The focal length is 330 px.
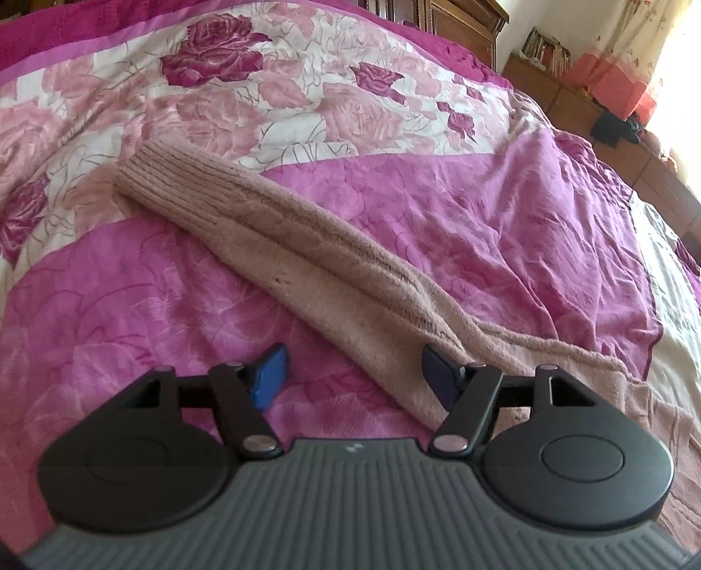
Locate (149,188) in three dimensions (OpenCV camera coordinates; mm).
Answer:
(-121, -48, 160)

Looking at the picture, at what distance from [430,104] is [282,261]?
1.302ft

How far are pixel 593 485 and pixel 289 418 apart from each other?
11.7 centimetres

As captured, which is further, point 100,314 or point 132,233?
point 132,233

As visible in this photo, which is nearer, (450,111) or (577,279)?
(577,279)

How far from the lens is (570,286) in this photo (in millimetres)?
273

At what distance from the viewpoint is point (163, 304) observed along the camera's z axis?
14.1cm

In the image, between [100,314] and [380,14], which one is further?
[380,14]

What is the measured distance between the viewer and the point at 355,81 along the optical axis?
351mm

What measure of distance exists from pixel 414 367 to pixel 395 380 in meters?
0.013

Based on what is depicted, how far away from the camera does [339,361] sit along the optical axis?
0.506ft

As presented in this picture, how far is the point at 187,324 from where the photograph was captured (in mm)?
140

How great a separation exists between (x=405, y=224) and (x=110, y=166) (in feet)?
0.776

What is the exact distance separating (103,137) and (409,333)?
0.262 m

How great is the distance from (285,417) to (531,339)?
18.5 centimetres

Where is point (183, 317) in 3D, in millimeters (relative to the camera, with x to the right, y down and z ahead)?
(-83, 23, 142)

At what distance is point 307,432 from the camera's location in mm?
125

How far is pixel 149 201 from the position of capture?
0.161m

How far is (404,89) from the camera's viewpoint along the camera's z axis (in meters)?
0.414

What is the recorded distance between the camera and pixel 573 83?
5.222 feet

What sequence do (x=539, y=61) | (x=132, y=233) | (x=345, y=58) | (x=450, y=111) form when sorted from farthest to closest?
(x=539, y=61) → (x=450, y=111) → (x=345, y=58) → (x=132, y=233)

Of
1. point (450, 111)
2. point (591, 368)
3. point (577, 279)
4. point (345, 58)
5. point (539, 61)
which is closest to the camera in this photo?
point (591, 368)

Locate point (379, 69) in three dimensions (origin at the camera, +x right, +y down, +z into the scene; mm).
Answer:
(34, -281, 392)
